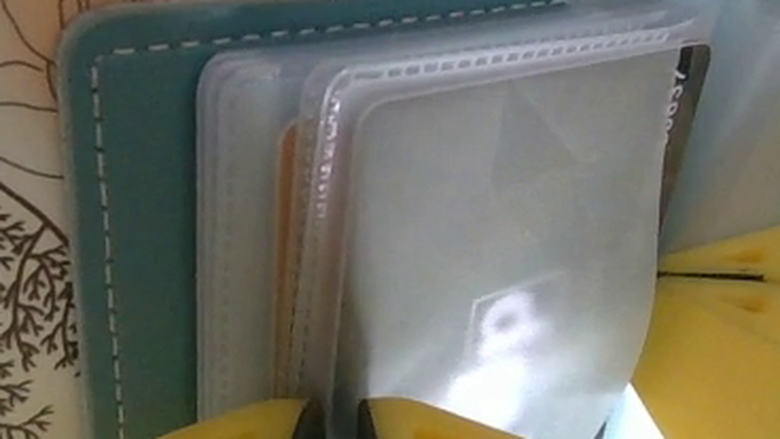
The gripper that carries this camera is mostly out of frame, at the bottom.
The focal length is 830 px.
How far must I translate sideways so my jaws align with the teal cover located at <111, 259>? Round it.
Answer: My estimate is 2 cm left.
how far away is the teal cover located at <111, 259> from the camera in this shot
Round it.
Answer: Close to 8 cm.
